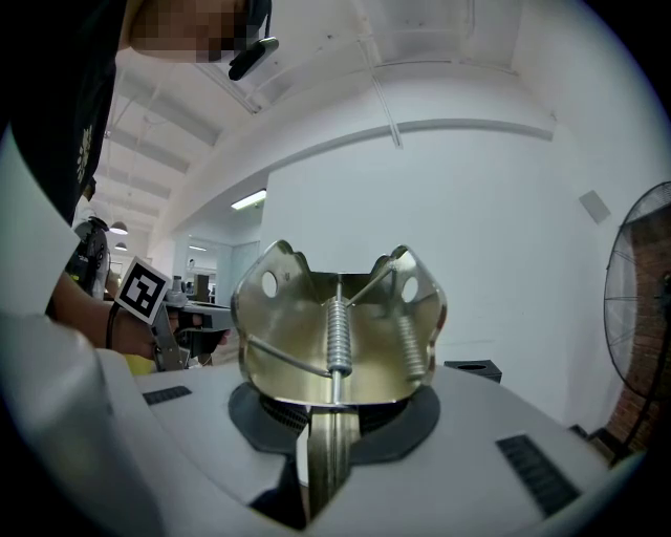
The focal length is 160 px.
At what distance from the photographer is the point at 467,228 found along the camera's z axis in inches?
24.32

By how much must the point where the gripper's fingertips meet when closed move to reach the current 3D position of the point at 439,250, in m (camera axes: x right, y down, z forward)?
(0.488, -0.136, 0.557)

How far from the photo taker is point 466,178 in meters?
0.630

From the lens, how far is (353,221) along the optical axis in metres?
0.853

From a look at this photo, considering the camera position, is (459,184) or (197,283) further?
(197,283)

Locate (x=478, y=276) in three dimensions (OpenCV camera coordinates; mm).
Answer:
(642, 39, 576)

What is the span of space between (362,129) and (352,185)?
0.426 m

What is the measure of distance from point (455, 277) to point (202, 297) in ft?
8.152

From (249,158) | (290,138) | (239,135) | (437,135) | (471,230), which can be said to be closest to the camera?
(471,230)

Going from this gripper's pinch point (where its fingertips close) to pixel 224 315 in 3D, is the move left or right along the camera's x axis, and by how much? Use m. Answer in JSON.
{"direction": "left", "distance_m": 0.150}

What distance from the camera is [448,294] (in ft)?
2.054

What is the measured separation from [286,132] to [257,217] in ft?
9.098

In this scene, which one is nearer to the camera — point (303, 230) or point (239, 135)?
point (303, 230)

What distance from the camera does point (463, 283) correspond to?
60.2 cm

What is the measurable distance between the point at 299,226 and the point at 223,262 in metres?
4.679

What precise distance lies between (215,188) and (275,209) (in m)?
1.264

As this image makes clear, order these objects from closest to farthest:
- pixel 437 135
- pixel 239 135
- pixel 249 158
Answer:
pixel 437 135
pixel 249 158
pixel 239 135

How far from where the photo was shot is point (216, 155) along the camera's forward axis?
1.819m

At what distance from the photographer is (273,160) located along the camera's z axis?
1.138 m

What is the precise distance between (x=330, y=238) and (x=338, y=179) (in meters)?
0.396

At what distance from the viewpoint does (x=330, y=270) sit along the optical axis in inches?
34.26

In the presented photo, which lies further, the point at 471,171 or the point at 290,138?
the point at 290,138

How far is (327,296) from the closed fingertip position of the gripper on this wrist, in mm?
34

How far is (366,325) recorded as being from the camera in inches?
3.94

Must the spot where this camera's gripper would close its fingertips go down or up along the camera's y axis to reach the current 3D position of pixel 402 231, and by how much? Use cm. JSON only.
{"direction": "up", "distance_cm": 23.5}

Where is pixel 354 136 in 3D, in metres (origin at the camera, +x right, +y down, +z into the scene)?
(0.120, -0.890, 0.890)

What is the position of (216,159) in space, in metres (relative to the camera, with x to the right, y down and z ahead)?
(-1.827, -1.635, 1.767)
